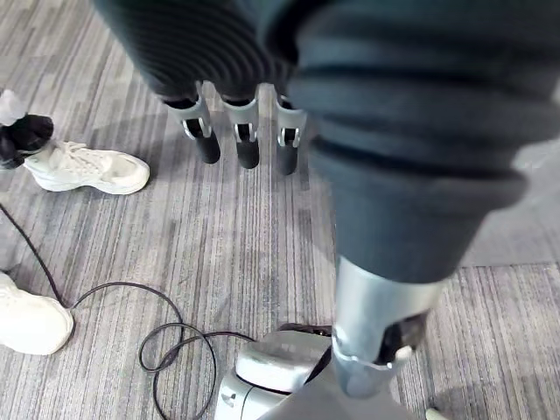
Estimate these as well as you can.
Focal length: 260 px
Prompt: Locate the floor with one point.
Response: 263,249

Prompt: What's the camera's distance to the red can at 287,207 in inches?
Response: red can not found

